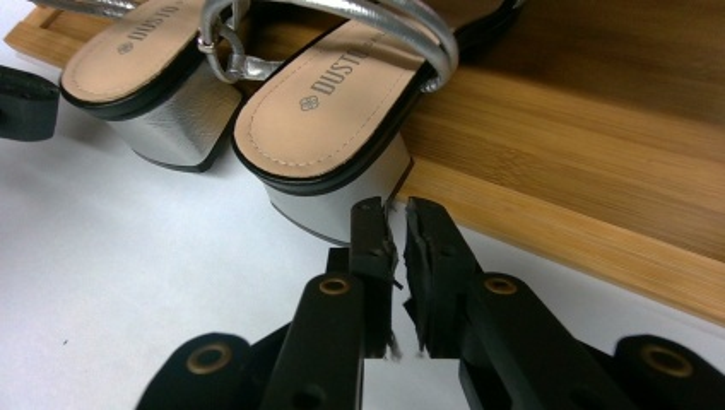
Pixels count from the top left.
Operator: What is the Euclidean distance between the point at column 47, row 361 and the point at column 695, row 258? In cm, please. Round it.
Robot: 28
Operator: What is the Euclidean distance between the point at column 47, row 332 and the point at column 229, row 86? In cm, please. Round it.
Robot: 15
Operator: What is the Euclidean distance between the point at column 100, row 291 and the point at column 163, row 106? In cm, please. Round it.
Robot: 10
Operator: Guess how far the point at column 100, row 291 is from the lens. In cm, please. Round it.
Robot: 19
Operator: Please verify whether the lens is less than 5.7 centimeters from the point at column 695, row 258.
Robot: no
